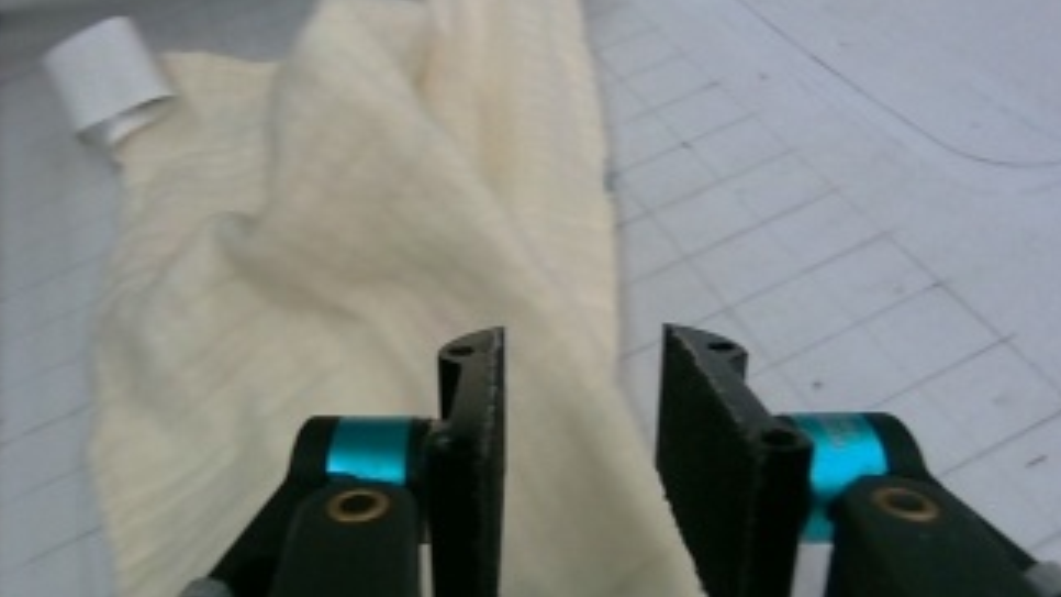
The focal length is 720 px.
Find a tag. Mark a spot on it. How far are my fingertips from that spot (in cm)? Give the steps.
Where the fingertips would meet: pixel (566, 403), depth ≈ 11.2 cm
Tag: pixel (110, 74), depth ≈ 25.4 cm
Ahead = object depth − fingertip depth = 25.4 − 11.2 = 14.2 cm
Right of the fingertips ≈ -15.2 cm
Down from the fingertips ≈ -10.9 cm
Straight-line distance = √(ahead² + right² + down²) = √(14.2² + (-15.2)² + (-10.9)²) = 23.5 cm
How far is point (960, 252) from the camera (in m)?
0.177
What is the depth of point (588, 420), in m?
0.158
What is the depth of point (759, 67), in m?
0.229
